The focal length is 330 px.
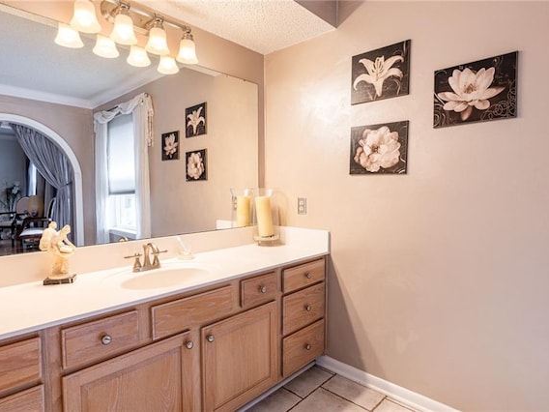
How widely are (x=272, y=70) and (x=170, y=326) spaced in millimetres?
1909

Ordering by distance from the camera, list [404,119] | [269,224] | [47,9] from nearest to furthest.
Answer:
[47,9] → [404,119] → [269,224]

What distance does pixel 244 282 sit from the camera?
167 centimetres

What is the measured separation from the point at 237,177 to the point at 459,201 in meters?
1.39

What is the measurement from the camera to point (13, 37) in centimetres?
140

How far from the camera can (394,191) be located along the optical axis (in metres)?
1.90

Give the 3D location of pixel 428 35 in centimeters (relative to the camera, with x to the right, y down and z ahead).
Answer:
(80, -89, 176)

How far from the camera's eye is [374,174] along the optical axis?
6.47 feet

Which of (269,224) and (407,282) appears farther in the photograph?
(269,224)

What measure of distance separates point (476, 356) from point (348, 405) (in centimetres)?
72

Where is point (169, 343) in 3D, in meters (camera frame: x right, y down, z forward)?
(-0.44, 0.58, 1.36)

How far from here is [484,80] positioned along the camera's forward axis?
62.6 inches

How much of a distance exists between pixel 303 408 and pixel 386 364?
1.81 feet

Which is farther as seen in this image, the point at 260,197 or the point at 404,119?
the point at 260,197

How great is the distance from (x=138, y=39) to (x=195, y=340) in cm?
158

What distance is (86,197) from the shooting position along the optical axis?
5.51 feet

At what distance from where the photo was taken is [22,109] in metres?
1.44

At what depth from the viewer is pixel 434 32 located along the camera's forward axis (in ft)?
5.71

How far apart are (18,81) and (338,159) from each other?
1714mm

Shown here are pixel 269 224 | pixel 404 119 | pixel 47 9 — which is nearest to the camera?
pixel 47 9

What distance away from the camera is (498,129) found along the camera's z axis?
1574mm

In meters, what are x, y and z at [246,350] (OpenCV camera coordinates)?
(-0.14, 0.75, 1.70)

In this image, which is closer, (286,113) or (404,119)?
(404,119)
